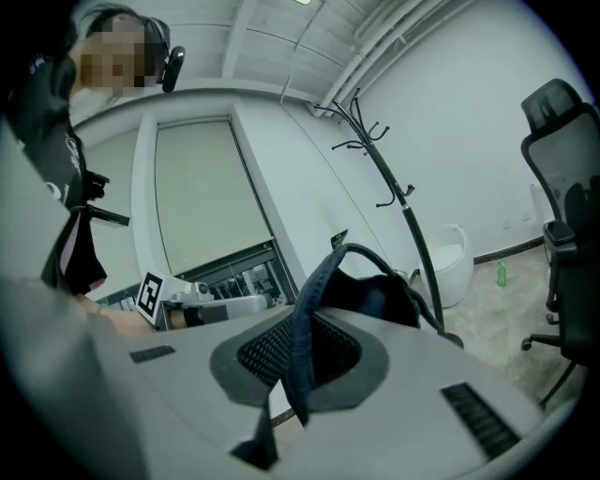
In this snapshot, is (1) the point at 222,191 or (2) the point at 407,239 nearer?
(1) the point at 222,191

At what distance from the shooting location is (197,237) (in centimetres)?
83.4

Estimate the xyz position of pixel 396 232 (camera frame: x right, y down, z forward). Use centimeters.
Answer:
(126.2, -7.1, 167.1)

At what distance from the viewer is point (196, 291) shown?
18.7 cm

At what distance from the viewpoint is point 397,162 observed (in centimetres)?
142.7

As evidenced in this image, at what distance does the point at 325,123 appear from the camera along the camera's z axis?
1.67 metres

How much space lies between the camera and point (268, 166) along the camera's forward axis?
3.294ft

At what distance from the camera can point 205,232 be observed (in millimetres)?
867

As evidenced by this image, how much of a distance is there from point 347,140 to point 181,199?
217.4 centimetres

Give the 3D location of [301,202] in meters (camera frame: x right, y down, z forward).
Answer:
(0.004, -0.260, 1.050)

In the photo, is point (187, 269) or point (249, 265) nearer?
point (187, 269)

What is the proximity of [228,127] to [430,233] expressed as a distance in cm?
258.6

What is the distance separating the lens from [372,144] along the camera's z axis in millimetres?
621

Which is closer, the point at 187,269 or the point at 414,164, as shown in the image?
the point at 187,269

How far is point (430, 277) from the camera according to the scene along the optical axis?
1.897ft

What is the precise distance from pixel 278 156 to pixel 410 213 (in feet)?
3.40

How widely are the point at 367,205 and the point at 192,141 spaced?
1.86 m

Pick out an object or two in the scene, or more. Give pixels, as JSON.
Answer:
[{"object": "navy strap", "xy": [297, 348]}]
